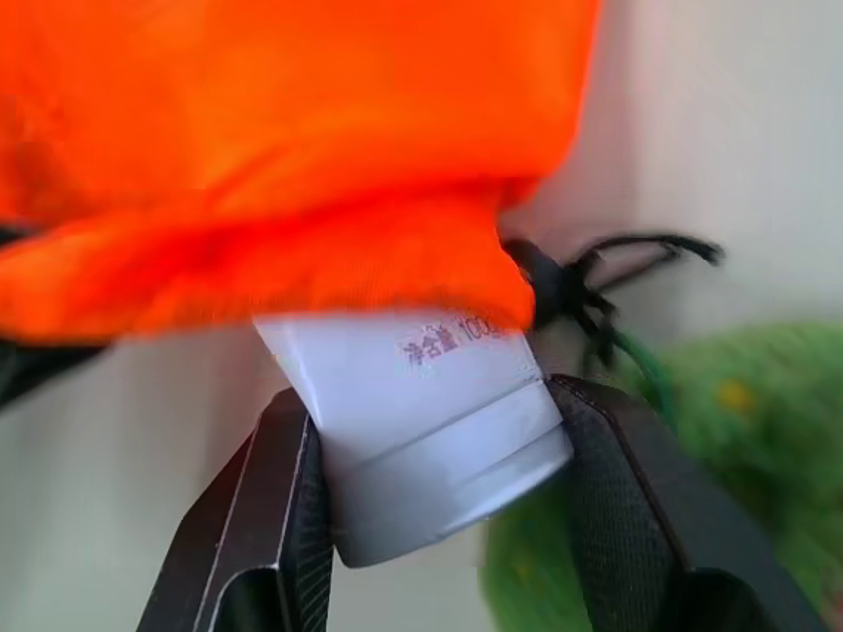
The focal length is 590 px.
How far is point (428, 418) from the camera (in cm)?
7.8
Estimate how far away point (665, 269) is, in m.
0.107
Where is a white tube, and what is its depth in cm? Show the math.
Position in the image: (425, 427)
Edge pixels: (322, 440), (535, 362)
Size in pixels = √((535 - 322)² + (440 - 362)²) = 227 px
True size ≈ 3.3 cm
Depth = focal length × true size / size in pixels = 590 × 3.3 / 227 = 8.6 cm
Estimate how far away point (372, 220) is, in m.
0.087
